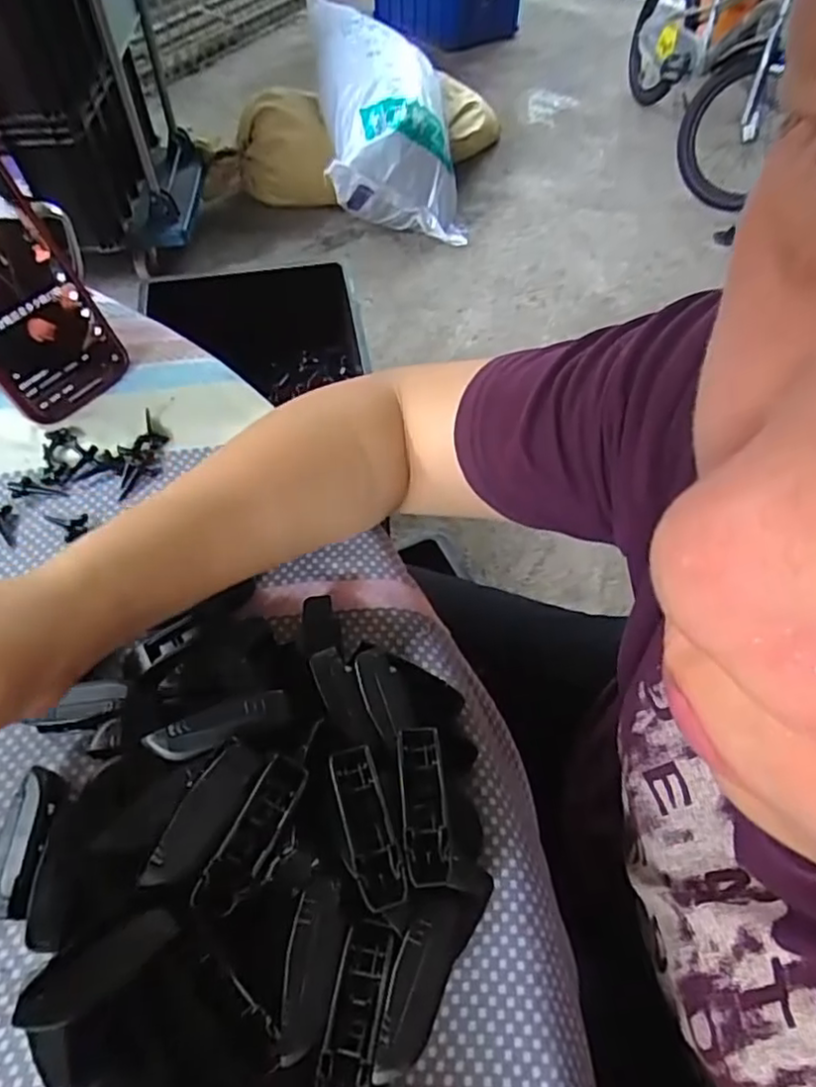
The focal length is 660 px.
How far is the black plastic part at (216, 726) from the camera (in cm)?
25.0
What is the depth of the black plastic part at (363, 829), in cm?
23.7
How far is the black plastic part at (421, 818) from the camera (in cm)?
24.2
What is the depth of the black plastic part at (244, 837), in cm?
23.0
